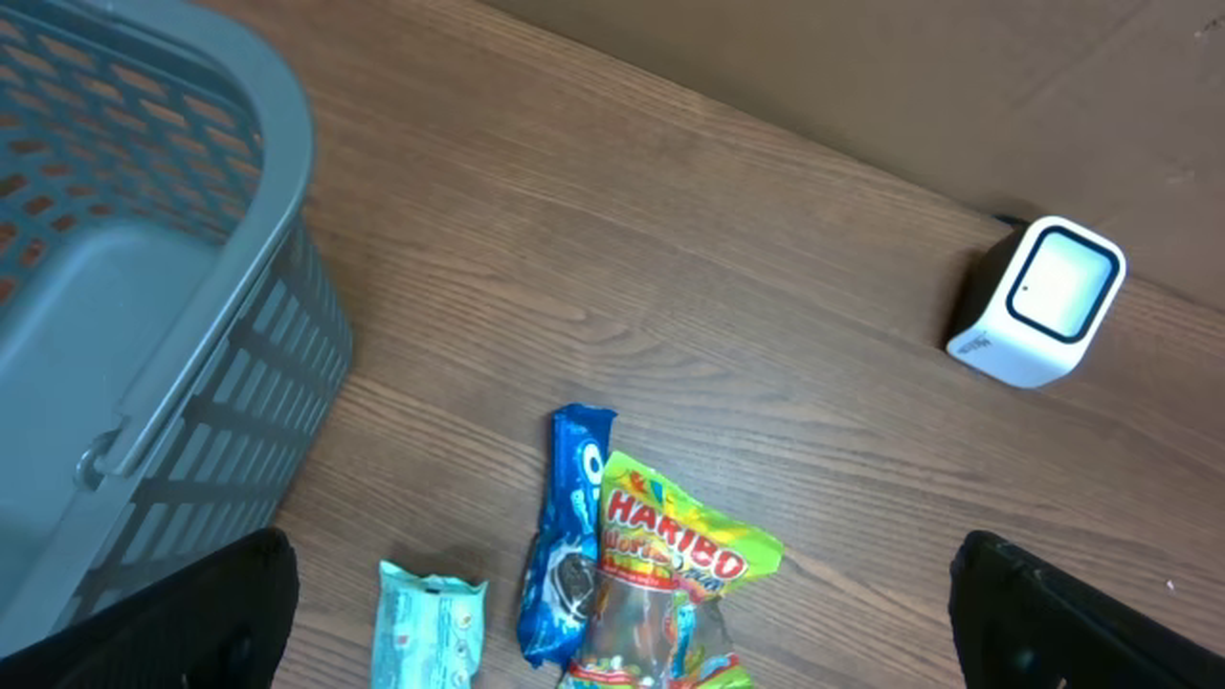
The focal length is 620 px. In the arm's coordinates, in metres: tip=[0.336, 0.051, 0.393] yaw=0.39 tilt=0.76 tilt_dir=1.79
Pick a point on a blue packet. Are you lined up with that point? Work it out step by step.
Blue packet: at (559, 582)
Where the gripper would land if lowered straight down: (532, 539)
Error right in the picture ≈ 0.019 m
Error up in the picture ≈ -0.030 m
Picture right, in the arm's axes = (cos(yaw), sin(yaw)) = (cos(0.39), sin(0.39)) = (0.925, 0.380)
Picture up, in the arm's axes = (-sin(yaw), cos(yaw)) = (-0.380, 0.925)
Move = error right · picture right + error up · picture up = 0.019 · (0.925, 0.380) + (-0.030) · (-0.380, 0.925) = (0.029, -0.021) m
Goal = tip + move = (0.336, 0.051) + (0.029, -0.021) = (0.365, 0.030) m
Distance to move = √(0.029² + (-0.021)²) = 0.036 m
Lined up (within 0.02 m)? 0.036 ≥ 0.02, so no
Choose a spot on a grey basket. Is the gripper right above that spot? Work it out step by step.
Grey basket: at (177, 341)
Where the gripper would land if lowered straight down: (532, 539)
Error right in the picture ≈ -0.136 m
Error up in the picture ≈ 0.068 m
Picture right, in the arm's axes = (cos(yaw), sin(yaw)) = (cos(0.39), sin(0.39)) = (0.925, 0.380)
Picture up, in the arm's axes = (-sin(yaw), cos(yaw)) = (-0.380, 0.925)
Move = error right · picture right + error up · picture up = -0.136 · (0.925, 0.380) + 0.068 · (-0.380, 0.925) = (-0.152, 0.011) m
Goal = tip + move = (0.336, 0.051) + (-0.152, 0.011) = (0.184, 0.062) m
Distance to move = √((-0.152)² + 0.011²) = 0.152 m
Lined up (within 0.02 m)? 0.152 ≥ 0.02, so no
